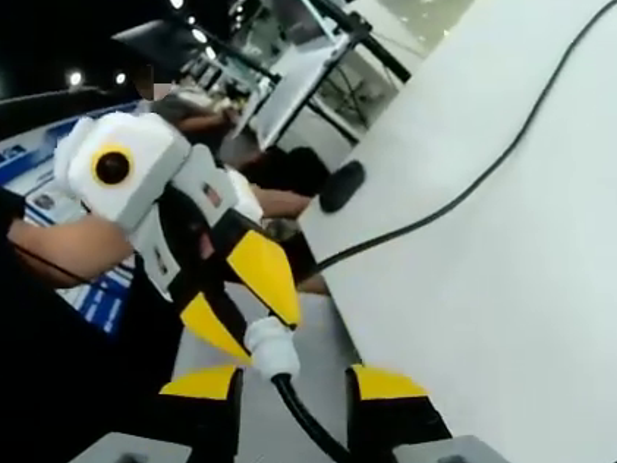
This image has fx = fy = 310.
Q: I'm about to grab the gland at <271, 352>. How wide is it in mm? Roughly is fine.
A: 20 millimetres
